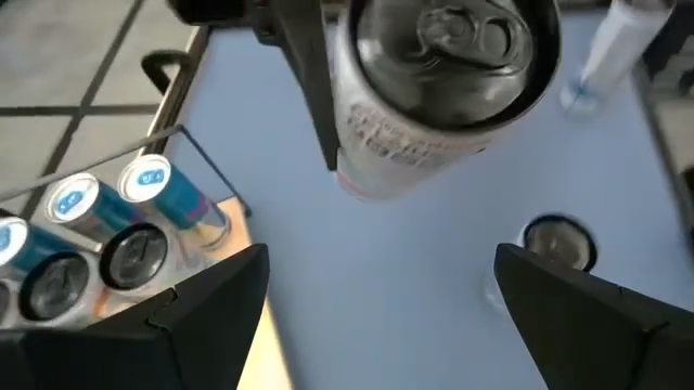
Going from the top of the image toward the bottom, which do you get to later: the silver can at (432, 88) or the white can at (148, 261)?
The white can

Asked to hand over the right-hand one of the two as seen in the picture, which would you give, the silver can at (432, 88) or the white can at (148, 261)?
The silver can

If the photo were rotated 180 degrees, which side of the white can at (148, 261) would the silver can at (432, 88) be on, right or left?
Left

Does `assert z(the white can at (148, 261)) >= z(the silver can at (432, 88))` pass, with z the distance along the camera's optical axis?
Yes

